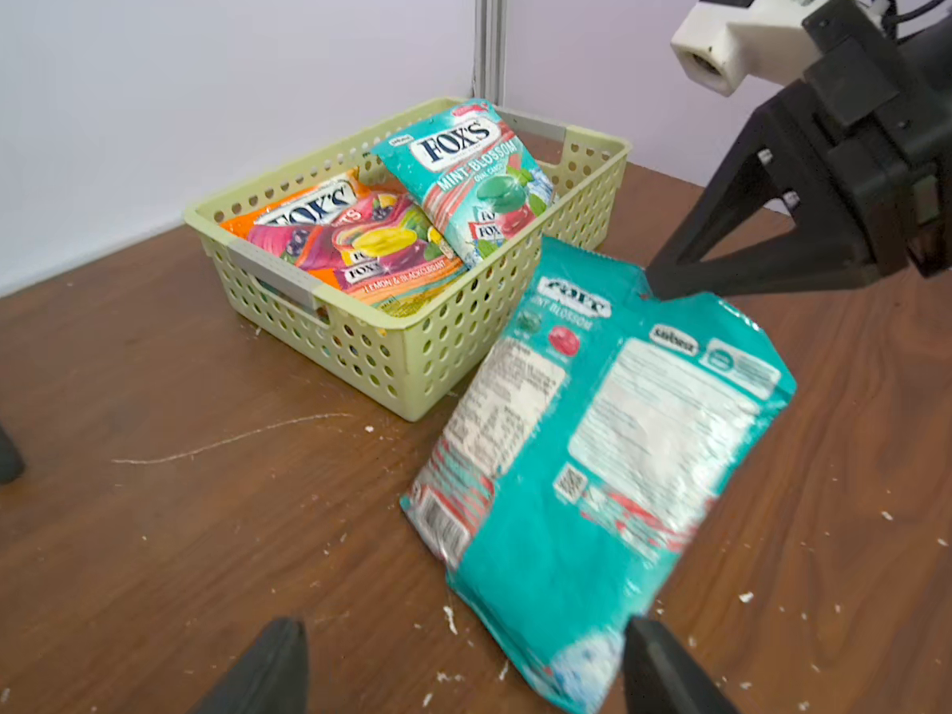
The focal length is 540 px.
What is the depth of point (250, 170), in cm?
59.3
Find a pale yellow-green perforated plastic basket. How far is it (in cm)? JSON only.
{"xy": [411, 366], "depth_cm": 30.7}
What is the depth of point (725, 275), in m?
0.219
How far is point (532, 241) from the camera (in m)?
0.368
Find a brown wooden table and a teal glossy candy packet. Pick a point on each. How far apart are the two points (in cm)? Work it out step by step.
Brown wooden table: at (155, 434), depth ≈ 33.4 cm
Teal glossy candy packet: at (602, 459), depth ≈ 23.3 cm
Gap in the image plane ≈ 25.1 cm
Depth gap = 33.4 − 23.3 = 10.1 cm
Distance = √(gap in the image plane² + depth gap²) = √(25.1² + 10.1²) = 27.1 cm
